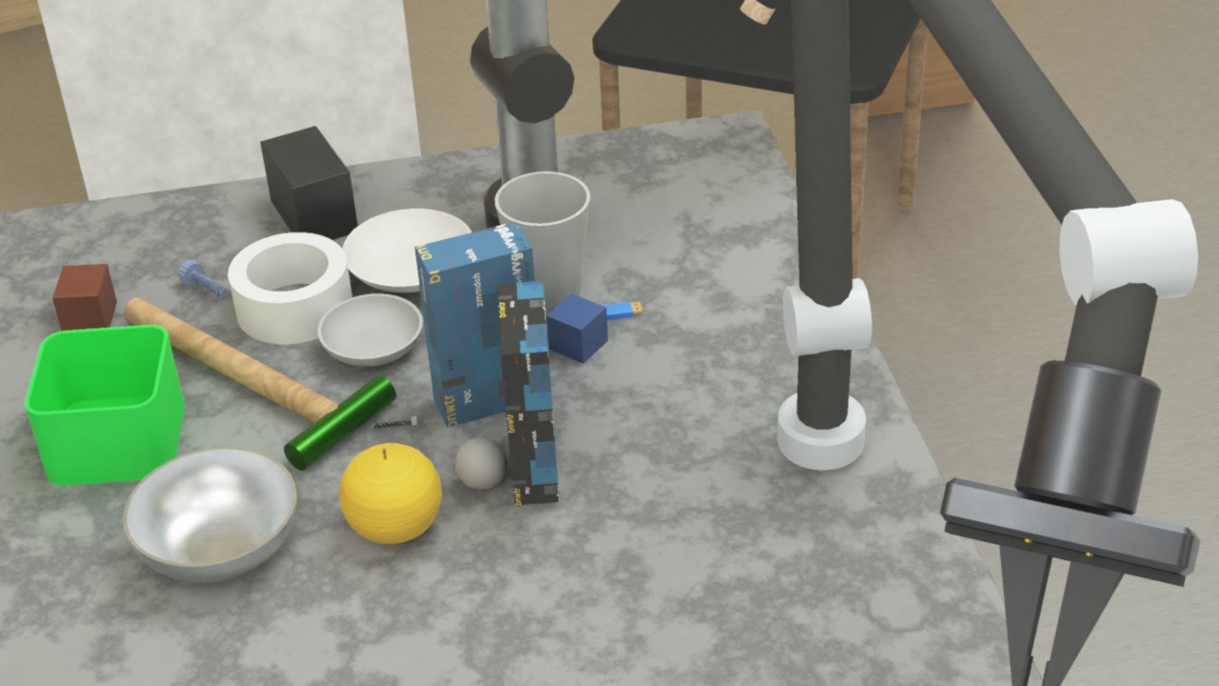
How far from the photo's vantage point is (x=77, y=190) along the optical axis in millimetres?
3284

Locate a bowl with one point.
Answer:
[370,330]

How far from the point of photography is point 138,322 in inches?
66.87

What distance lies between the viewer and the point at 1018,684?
3.360ft

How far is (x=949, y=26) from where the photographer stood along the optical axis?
115.0 cm

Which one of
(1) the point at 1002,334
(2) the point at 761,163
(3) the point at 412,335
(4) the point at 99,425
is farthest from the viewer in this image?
(1) the point at 1002,334

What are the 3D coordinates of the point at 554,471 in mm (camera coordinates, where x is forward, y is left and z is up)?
(1492, 44, -104)

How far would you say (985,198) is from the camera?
316.0 cm

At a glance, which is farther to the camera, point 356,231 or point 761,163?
point 761,163

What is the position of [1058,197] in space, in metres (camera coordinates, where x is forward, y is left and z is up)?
(1.067, -0.259, 0.084)

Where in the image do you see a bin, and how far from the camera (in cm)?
(105,383), 162.4 cm

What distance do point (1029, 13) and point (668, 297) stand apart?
216.4cm

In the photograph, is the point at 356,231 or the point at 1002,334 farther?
the point at 1002,334

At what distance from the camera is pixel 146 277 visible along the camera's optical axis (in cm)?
177.9

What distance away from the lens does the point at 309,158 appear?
1799mm

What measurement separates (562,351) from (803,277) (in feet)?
0.964

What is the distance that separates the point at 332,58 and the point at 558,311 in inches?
59.86

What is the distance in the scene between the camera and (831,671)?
1.364 meters

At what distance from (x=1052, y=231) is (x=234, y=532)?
75.86 inches
